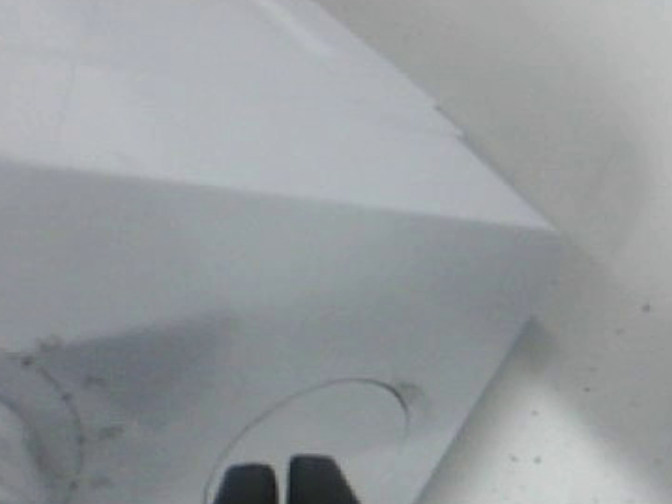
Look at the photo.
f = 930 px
Query: How far is pixel (508, 441) to pixel (73, 298), in cm? Number only.
Result: 10
Query: Could you tell me how far apart pixel (75, 201) and pixel (199, 272) really are, in cm? Number only.
Result: 2
Query: What's the distance between pixel (19, 128) and pixel (438, 246), in cm? Number only.
Result: 6
Query: Find which of pixel (199, 272) and pixel (508, 441) lies farther from the camera.
Result: pixel (508, 441)
Query: From this vantage point, how far off is pixel (19, 128), in cm? Number only.
Result: 9
Query: I'm trying to tell which is farther from the camera, pixel (264, 102) or pixel (75, 201).
Result: pixel (264, 102)
Query: Estimate the camera's range to pixel (438, 246). I need it in cm. Number only.
Result: 12
